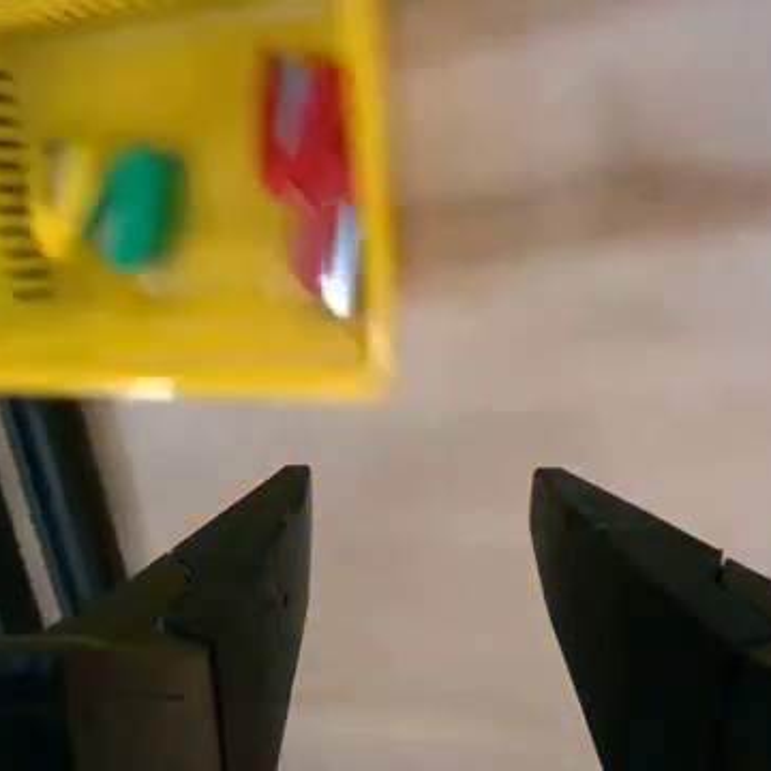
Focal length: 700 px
how far is the red stapler near (307, 165) in front of gripper along the direction its pointing
I need it in m. Format: JSON Answer: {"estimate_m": 0.099}
Along the tool's up/down axis, how far is the red stapler near (307, 165) from the gripper's pointing line, in m? Format: JSON Positive means down. Answer: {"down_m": -0.049}
How far sideways must you move the gripper to be aligned with the red stapler near (307, 165), in m? Format: JSON Use signs: + is left. Answer: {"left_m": 0.025}
